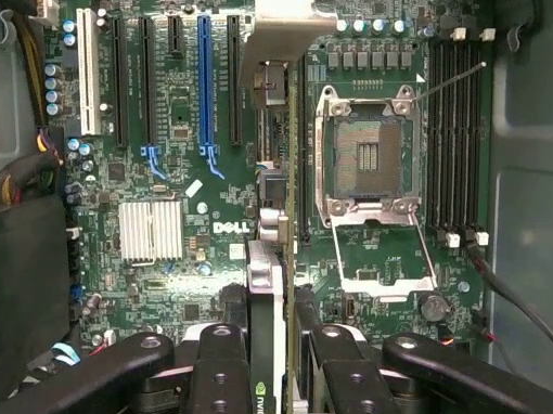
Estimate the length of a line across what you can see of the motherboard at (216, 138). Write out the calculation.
Real size ≈ 30.4 cm
Edges: (66, 141), (488, 135)
Size in the image = sqrt((488 - 66)^2 + (141 - 135)^2) = 422 px
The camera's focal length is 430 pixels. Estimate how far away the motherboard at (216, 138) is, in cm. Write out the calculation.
Depth = focal length * real size / size in the image = 430 * 30.4 / 422 = 31.0 cm
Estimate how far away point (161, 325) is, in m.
0.319
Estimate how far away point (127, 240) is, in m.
0.307
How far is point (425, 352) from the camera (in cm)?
9.6
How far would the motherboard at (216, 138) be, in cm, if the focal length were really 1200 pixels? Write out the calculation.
Depth = focal length * real size / size in the image = 1200 * 30.4 / 422 = 86.4 cm
